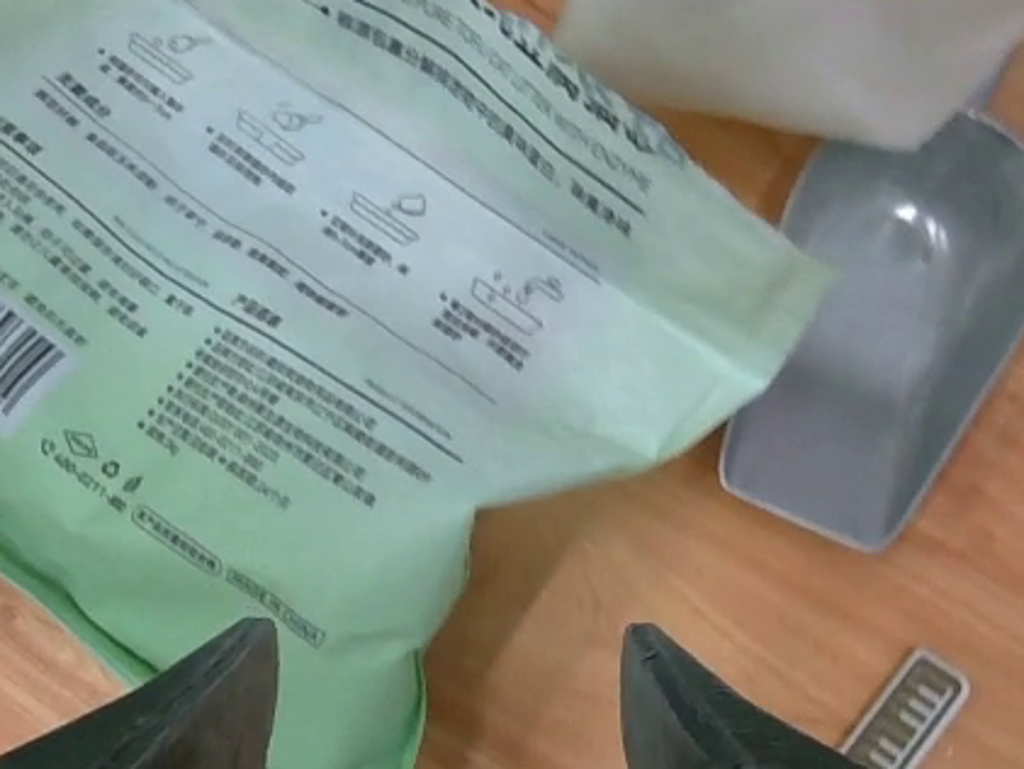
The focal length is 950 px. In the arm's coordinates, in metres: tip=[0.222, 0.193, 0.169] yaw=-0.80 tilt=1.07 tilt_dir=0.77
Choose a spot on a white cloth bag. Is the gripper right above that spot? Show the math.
White cloth bag: at (830, 42)
Spot straight below the gripper: (470, 683)
Offset right in the image ~ 0.094 m
Offset up in the image ~ 0.157 m
Image right, in the arm's axes = (cos(yaw), sin(yaw)) = (cos(-0.80), sin(-0.80)) = (0.697, -0.717)
Image up, in the arm's axes = (-sin(yaw), cos(yaw)) = (0.717, 0.697)
Move = offset right * image right + offset up * image up = 0.094 * (0.697, -0.717) + 0.157 * (0.717, 0.697) = (0.178, 0.042) m
Goal = tip + move = (0.222, 0.193) + (0.178, 0.042) = (0.400, 0.235) m
Length of the move = sqrt(0.178**2 + 0.042**2) = 0.183 m
Lined up (within 0.02 m)? 0.183 >= 0.02, so no
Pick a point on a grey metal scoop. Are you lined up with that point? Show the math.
Grey metal scoop: at (940, 237)
Spot straight below the gripper: (470, 683)
Offset right in the image ~ 0.156 m
Offset up in the image ~ 0.143 m
Image right, in the arm's axes = (cos(yaw), sin(yaw)) = (cos(-0.80), sin(-0.80)) = (0.697, -0.717)
Image up, in the arm's axes = (-sin(yaw), cos(yaw)) = (0.717, 0.697)
Move = offset right * image right + offset up * image up = 0.156 * (0.697, -0.717) + 0.143 * (0.717, 0.697) = (0.211, -0.012) m
Goal = tip + move = (0.222, 0.193) + (0.211, -0.012) = (0.433, 0.181) m
Length of the move = sqrt(0.211**2 + (-0.012)**2) = 0.211 m
Lined up (within 0.02 m)? 0.211 >= 0.02, so no
